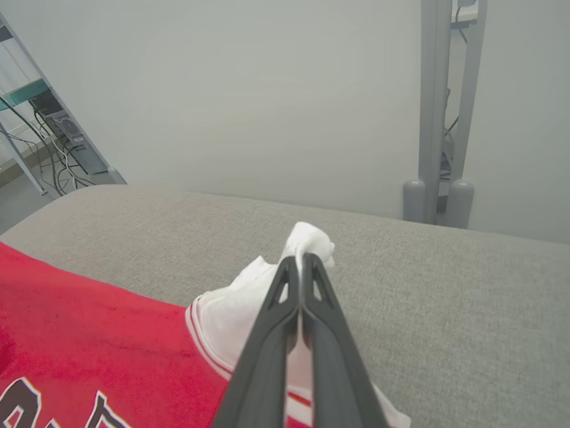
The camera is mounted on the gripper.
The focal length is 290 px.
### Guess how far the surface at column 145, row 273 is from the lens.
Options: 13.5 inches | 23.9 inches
13.5 inches

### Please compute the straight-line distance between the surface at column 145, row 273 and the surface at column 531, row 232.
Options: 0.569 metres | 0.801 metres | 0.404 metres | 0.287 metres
0.569 metres

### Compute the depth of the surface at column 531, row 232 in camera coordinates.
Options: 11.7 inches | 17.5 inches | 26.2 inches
17.5 inches

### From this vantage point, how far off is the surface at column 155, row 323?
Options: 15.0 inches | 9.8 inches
9.8 inches

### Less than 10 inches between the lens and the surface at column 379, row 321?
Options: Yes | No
Yes

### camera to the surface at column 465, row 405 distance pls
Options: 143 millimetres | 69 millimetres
143 millimetres

